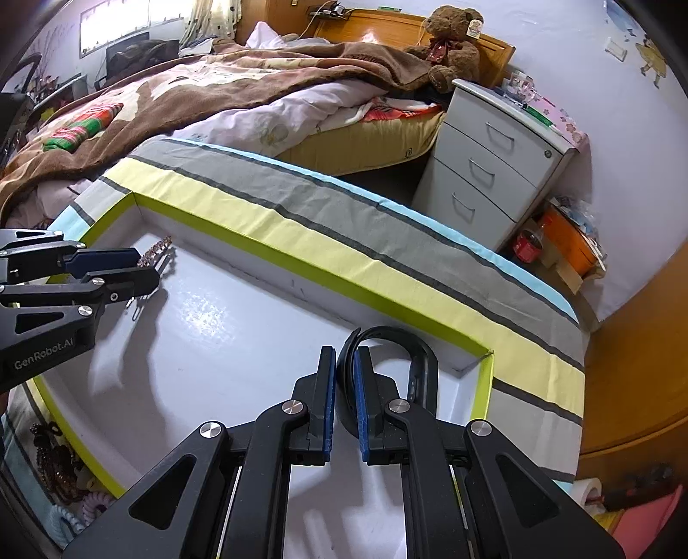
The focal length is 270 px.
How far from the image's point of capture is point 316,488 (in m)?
0.104

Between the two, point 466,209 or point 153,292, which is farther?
point 466,209

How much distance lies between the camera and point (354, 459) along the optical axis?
0.114m

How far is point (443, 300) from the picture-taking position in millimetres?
179

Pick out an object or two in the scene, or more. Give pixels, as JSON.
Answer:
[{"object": "black band", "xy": [423, 365]}]

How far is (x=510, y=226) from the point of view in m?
0.700

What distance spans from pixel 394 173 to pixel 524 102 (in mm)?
590

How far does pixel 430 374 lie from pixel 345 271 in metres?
0.089

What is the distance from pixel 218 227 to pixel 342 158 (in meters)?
0.621

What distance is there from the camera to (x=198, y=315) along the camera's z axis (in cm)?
14.2

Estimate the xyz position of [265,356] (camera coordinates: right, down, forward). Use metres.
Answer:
(-0.042, 0.037, 0.137)

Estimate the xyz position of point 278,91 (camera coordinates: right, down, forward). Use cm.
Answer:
(-15.9, -49.1, 51.2)

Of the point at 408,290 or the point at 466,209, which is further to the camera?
the point at 466,209

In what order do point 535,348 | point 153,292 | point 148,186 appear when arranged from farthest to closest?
point 148,186
point 535,348
point 153,292

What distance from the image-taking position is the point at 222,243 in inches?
5.98

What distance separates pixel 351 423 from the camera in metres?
0.115

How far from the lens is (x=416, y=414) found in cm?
7.1

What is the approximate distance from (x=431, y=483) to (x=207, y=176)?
0.909 feet
